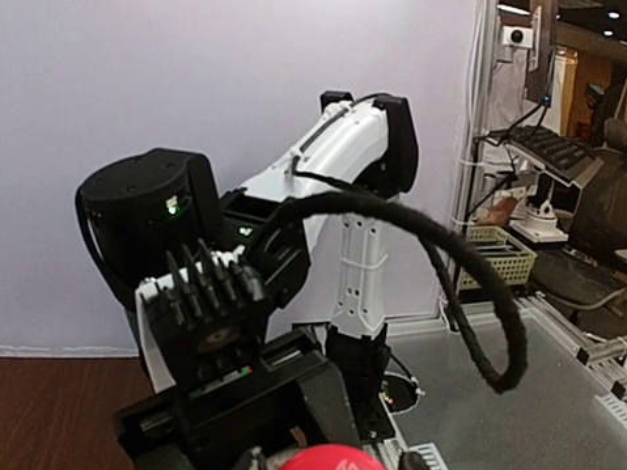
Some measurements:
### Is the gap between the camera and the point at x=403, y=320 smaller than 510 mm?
Nope.

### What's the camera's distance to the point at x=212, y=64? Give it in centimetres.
63.5 cm.

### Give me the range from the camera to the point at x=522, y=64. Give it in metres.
0.695 m.

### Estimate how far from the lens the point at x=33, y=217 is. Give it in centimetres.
66.0 cm.

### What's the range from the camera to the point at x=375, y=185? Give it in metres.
0.495 m.

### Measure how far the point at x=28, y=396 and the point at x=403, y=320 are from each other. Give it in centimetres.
72.1 cm.

